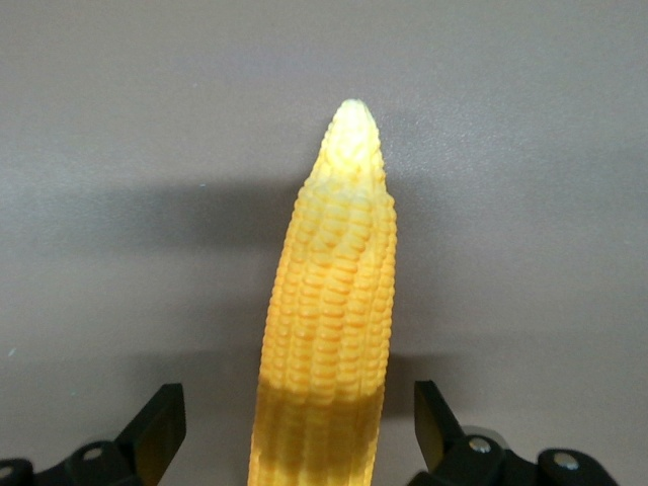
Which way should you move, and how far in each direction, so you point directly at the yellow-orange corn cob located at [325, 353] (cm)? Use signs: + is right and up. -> [+1.0, +2.8]
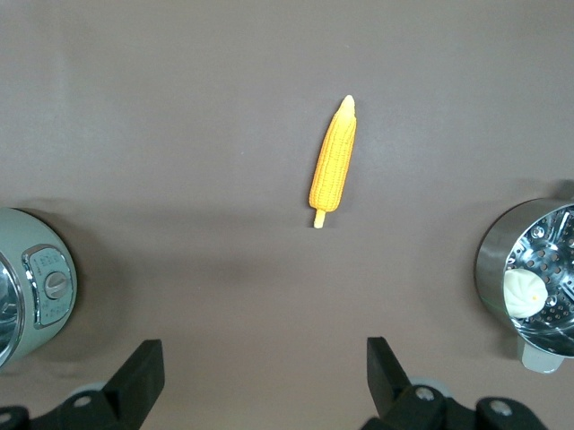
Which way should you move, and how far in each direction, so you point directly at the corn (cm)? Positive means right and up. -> [+8.0, +8.8]
